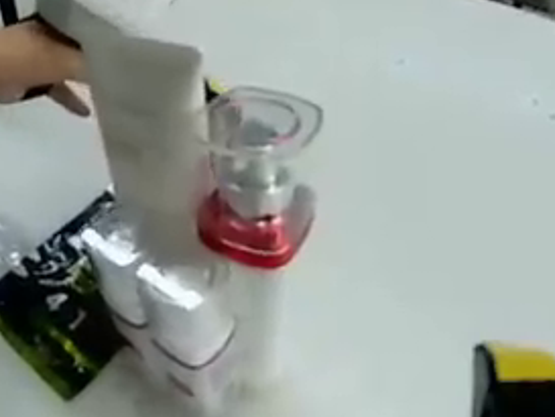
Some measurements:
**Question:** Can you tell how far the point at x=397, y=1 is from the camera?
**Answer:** It's about 791 mm away.

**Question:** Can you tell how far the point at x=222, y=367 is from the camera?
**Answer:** It's about 172 mm away.

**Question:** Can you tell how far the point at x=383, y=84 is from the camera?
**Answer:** It's about 497 mm away.

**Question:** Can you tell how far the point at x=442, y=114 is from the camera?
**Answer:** It's about 452 mm away.

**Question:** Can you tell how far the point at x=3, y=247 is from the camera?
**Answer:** It's about 289 mm away.

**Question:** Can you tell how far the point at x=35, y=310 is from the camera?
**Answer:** It's about 250 mm away.

